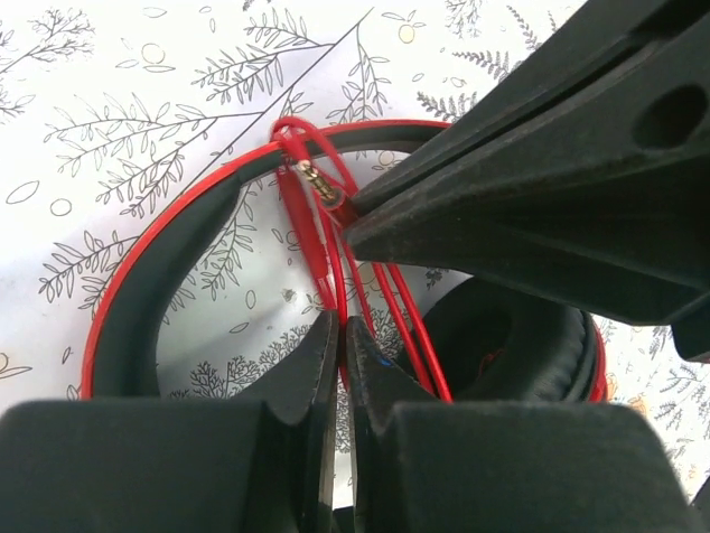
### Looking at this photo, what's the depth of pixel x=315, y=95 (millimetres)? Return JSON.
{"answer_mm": 180}

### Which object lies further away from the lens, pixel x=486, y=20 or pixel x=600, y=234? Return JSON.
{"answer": "pixel x=486, y=20"}

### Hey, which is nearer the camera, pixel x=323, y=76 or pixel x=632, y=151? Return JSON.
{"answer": "pixel x=632, y=151"}

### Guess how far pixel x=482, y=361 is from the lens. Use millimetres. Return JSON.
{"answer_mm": 177}

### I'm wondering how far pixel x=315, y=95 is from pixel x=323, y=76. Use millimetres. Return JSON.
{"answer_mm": 9}

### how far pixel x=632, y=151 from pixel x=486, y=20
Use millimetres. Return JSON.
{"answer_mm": 184}

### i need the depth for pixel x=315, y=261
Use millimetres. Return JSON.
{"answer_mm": 180}

